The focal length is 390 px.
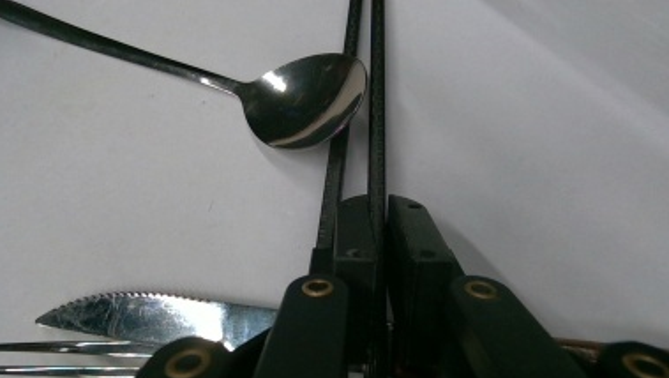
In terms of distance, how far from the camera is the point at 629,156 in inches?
4.41

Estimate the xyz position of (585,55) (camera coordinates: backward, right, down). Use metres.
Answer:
(-0.126, 0.083, -0.044)

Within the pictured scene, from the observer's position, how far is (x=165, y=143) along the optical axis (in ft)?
0.451

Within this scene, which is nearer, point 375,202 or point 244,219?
point 375,202

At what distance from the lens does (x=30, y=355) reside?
11.5cm

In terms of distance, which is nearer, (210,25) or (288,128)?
(288,128)

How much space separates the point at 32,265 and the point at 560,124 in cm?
17.7

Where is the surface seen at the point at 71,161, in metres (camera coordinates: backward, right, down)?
(-0.141, -0.096, -0.010)

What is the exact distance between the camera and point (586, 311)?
0.323 ft

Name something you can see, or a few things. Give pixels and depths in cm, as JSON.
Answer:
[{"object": "serrated knife", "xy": [143, 320], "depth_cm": 11.1}]

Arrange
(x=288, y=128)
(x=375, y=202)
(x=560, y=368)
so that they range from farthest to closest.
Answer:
(x=288, y=128), (x=375, y=202), (x=560, y=368)

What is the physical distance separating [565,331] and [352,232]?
2.54 inches

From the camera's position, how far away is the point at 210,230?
0.122m

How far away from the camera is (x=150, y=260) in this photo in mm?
121

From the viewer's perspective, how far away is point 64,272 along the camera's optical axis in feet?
0.407

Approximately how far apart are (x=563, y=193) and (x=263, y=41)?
0.116 meters

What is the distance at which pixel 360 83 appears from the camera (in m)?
0.109

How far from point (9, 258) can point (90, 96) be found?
0.215ft
